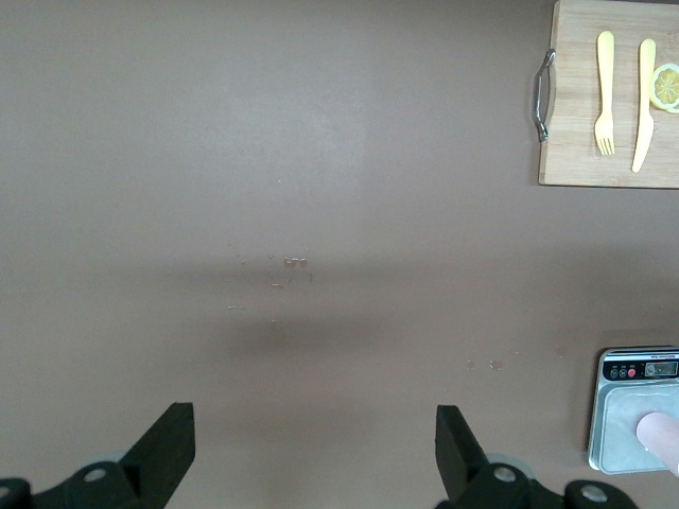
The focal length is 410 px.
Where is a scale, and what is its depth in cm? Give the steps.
Pixel: (638, 379)
Edges: (633, 348), (633, 472)
Size in pixels = 472 - 348 = 124 px
Actual size ≈ 19.8 cm
Depth = focal length * actual size / size in pixels = 410 * 19.8 / 124 = 65.5 cm
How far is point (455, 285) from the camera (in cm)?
59.4
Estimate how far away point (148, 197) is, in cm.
52.7
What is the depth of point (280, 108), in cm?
52.7
